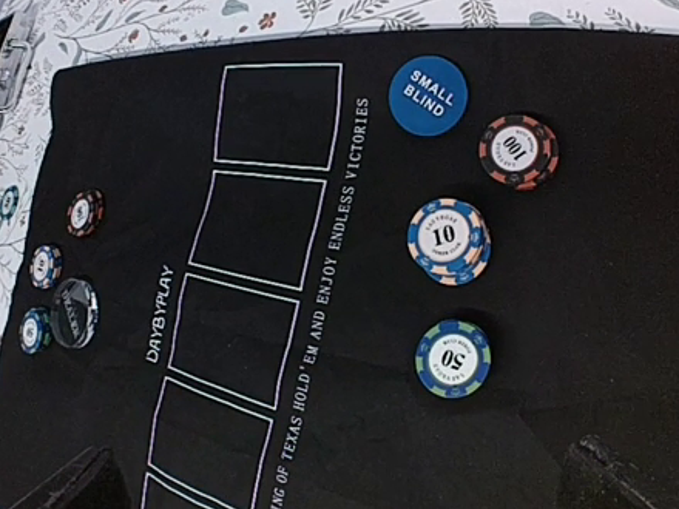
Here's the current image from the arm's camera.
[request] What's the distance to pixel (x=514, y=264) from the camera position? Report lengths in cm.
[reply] 27 cm
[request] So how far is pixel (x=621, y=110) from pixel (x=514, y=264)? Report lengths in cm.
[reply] 10 cm
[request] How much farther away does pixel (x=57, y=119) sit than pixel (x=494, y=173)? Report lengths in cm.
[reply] 19 cm
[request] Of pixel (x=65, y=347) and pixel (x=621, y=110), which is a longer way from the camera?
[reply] pixel (x=65, y=347)
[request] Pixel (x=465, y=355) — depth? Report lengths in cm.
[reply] 26 cm
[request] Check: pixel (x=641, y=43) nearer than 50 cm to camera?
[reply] yes
